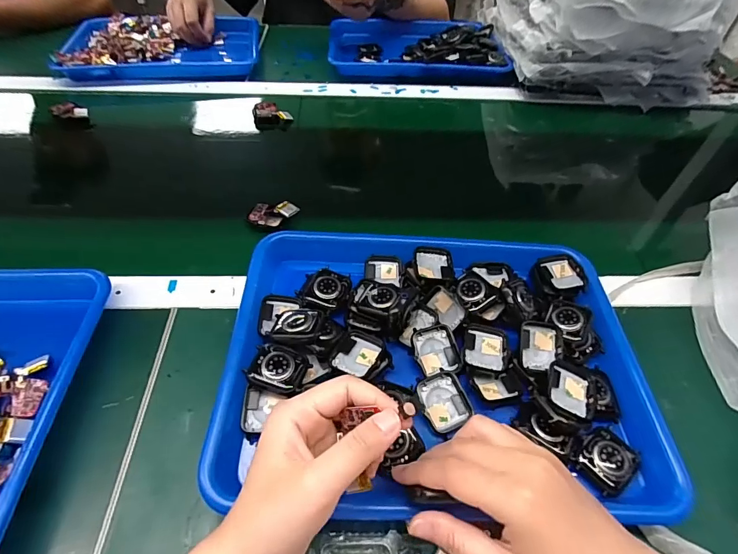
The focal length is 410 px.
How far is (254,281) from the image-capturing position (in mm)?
361

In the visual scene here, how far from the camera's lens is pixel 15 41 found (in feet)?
2.78

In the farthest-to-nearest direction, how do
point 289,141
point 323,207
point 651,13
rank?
1. point 323,207
2. point 289,141
3. point 651,13

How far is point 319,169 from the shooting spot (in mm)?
1125

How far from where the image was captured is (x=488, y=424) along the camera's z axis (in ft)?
0.89

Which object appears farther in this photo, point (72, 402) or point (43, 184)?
point (43, 184)

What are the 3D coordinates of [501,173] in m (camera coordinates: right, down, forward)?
(0.280, -0.218, 0.868)

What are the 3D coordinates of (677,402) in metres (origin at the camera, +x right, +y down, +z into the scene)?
(0.268, 0.108, 0.357)

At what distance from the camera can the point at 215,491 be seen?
25.9 cm

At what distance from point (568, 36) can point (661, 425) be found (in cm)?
59.4

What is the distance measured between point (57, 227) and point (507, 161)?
2.601 ft

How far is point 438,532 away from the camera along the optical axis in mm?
235

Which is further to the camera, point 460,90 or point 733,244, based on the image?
point 460,90

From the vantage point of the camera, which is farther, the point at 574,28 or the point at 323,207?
the point at 323,207

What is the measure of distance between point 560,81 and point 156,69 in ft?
2.22

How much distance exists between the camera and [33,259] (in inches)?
22.56

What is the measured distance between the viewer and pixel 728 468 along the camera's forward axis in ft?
1.06

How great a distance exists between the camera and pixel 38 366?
32.8 cm

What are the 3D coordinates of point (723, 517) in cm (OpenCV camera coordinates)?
(25.9, 17.6, 30.1)

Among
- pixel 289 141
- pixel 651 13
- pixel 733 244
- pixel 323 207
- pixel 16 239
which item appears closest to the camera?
pixel 733 244

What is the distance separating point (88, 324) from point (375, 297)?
239 mm

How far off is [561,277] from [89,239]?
2.291 ft

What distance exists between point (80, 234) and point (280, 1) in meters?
0.72
